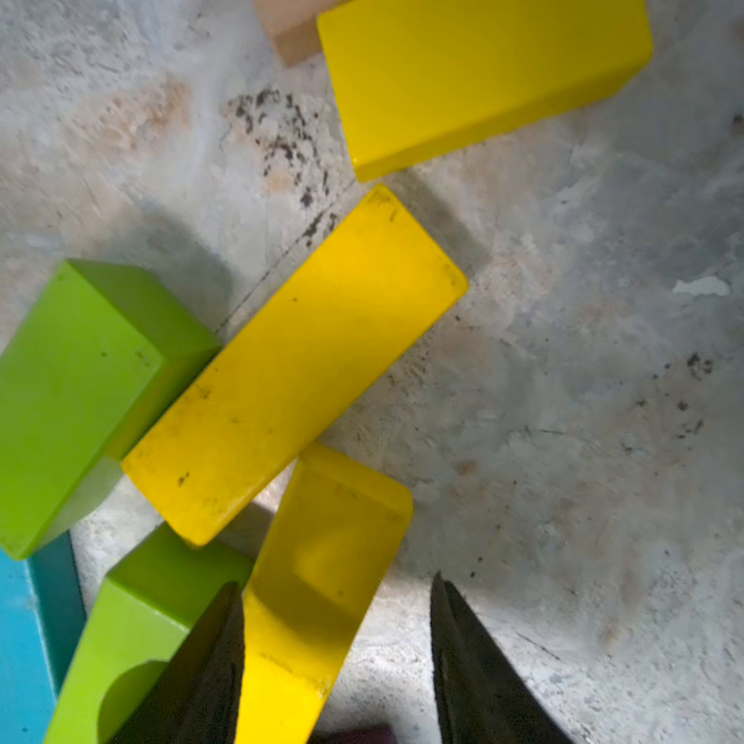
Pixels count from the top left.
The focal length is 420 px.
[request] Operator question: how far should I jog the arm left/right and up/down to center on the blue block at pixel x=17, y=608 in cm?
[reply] Left 8.6 cm, then down 1.9 cm.
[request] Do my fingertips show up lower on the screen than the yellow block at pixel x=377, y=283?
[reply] Yes.
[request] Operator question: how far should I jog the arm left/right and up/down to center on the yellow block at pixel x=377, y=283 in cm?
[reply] Right 1.0 cm, then up 6.2 cm.
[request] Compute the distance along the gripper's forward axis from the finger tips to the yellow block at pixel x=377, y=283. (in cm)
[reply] 2.7 cm.
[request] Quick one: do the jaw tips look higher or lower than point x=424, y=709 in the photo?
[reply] Higher.
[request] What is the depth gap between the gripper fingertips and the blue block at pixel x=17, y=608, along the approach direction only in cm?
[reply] 1.2 cm.
